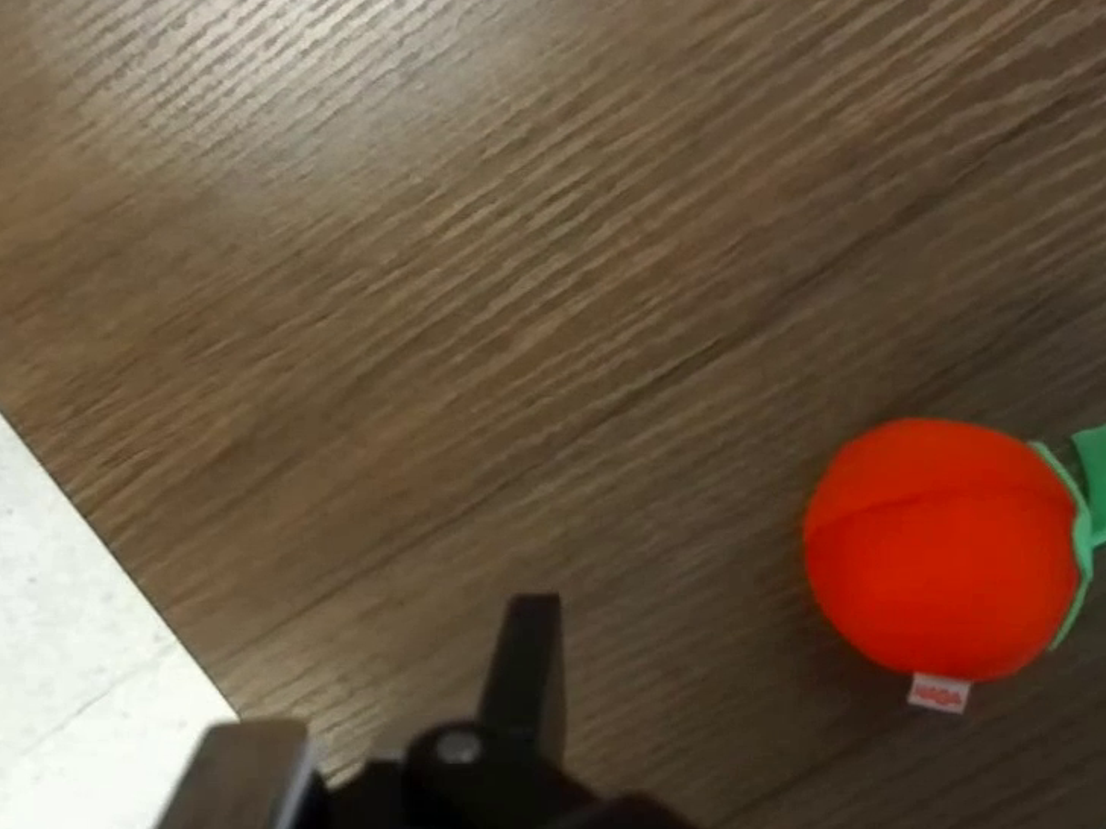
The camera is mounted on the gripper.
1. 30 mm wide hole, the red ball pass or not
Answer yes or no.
No
